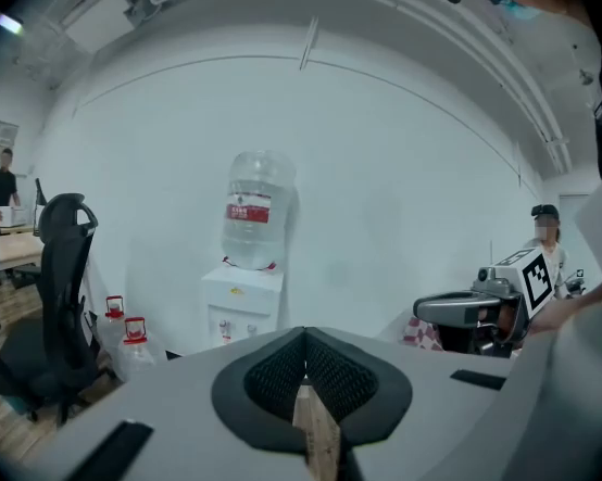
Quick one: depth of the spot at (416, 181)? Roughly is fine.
82 cm
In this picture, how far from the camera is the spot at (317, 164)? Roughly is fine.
78 cm
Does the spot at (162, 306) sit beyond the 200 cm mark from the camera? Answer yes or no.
No
